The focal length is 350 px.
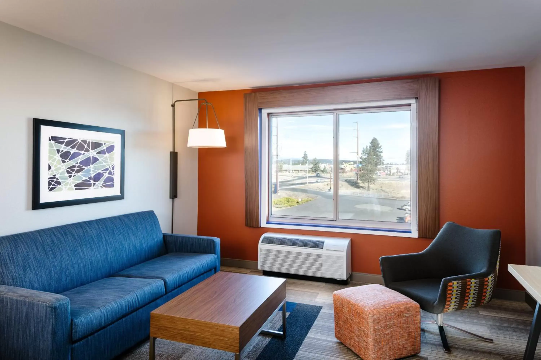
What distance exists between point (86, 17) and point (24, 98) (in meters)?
0.85

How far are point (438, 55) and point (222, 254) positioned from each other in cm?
360

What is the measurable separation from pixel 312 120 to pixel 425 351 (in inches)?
118

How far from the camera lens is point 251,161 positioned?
4.71m

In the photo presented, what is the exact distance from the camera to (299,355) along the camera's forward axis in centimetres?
258

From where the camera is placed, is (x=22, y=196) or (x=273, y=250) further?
(x=273, y=250)

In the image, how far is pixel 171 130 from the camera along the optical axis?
4570mm

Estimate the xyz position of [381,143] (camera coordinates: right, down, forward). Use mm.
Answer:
(1378, -450, 4328)

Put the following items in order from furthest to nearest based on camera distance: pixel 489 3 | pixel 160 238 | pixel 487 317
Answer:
pixel 160 238
pixel 487 317
pixel 489 3

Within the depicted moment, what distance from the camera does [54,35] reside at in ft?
9.48

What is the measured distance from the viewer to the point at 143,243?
12.0ft

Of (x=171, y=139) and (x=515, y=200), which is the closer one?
(x=515, y=200)

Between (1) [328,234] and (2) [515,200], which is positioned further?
(1) [328,234]

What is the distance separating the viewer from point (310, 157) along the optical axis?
15.4ft

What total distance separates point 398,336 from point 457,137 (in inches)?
95.2

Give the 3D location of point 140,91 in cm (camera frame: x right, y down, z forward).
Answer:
(-150, -102, 402)

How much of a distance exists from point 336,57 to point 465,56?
1.25m

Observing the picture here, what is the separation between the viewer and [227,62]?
3609mm

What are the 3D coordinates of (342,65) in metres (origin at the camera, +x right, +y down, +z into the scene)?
(0.76, -1.21, 3.66)

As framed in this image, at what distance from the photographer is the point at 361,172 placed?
4422 mm

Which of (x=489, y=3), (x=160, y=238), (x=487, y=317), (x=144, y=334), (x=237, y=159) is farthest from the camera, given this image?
(x=237, y=159)

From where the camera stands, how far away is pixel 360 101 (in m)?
4.20

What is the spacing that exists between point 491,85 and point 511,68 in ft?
0.81
